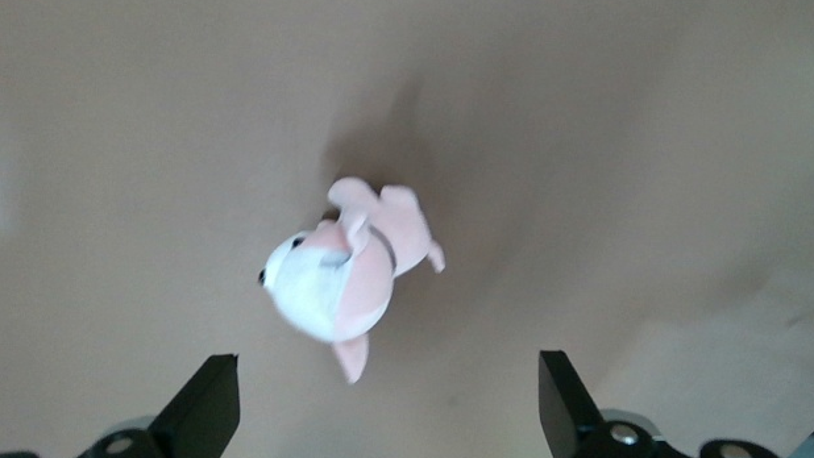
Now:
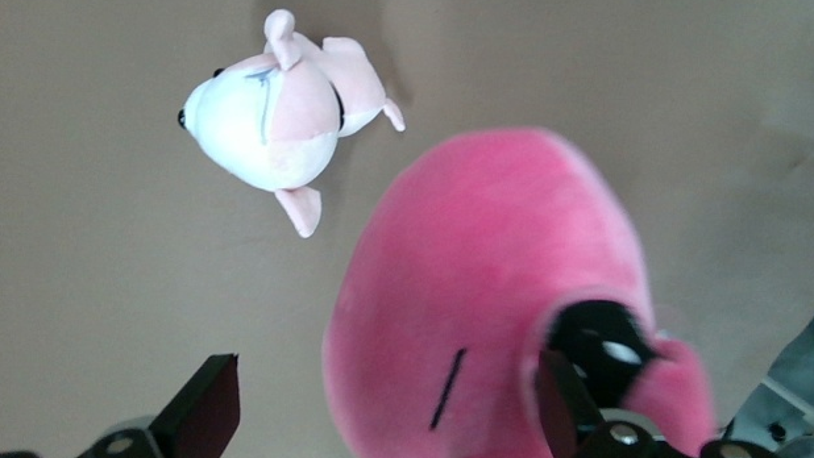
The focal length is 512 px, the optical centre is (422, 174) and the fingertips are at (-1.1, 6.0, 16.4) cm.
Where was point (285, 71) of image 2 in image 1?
[354, 257]
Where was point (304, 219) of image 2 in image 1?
[355, 366]
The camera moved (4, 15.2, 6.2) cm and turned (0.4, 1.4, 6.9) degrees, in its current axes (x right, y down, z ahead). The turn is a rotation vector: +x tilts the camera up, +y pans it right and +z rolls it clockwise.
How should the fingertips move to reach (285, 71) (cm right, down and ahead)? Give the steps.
In image 1: (354, 257)
Lens distortion: small
With the camera's turn undone = (354, 257) rotated by (-0.4, -1.4, -6.9) degrees = (352, 269)
Disparity in y = 269 − 71 = 198 px
Pixels from centre = 269 − 174 = 95 px
Depth = (focal length × move down − pixels from centre × move ahead) ÷ disparity = (512 × 15.2 − 95 × 6.2) ÷ 198 = (7782.4 − 589) ÷ 198 = 7193.4 ÷ 198 = 36.3 cm
Right of the camera = (x − centre x) × depth ÷ focal length = (285 − 422) × 36.3 ÷ 512 = -9.7 cm
Down from the camera = (y − centre y) × depth ÷ focal length = (71 − 174) × 36.3 ÷ 512 = -7.3 cm
From the fingertips = (right, down, depth) − fingertips = (-9.7, -7.3, 36.3) − (-1.1, 6.0, 16.4) = (-8.6, -13.3, 19.9) cm
Between the fingers? no
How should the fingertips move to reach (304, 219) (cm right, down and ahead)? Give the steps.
In image 1: (355, 366)
Lens distortion: small
With the camera's turn undone = (355, 366) rotated by (-0.4, -1.4, -6.9) degrees = (366, 378)
Disparity in y = 378 − 219 = 159 px
Pixels from centre = 378 − 174 = 204 px
Depth = (focal length × move down − pixels from centre × move ahead) ÷ disparity = (512 × 15.2 − 204 × 6.2) ÷ 159 = (7782.4 − 1264.8) ÷ 159 = 6517.6 ÷ 159 = 41.0 cm
Right of the camera = (x − centre x) × depth ÷ focal length = (304 − 422) × 41.0 ÷ 512 = -9.4 cm
Down from the camera = (y − centre y) × depth ÷ focal length = (219 − 174) × 41.0 ÷ 512 = 3.6 cm
From the fingertips = (right, down, depth) − fingertips = (-9.4, 3.6, 41.0) − (-1.1, 6.0, 16.4) = (-8.3, -2.4, 24.6) cm
Between the fingers? no
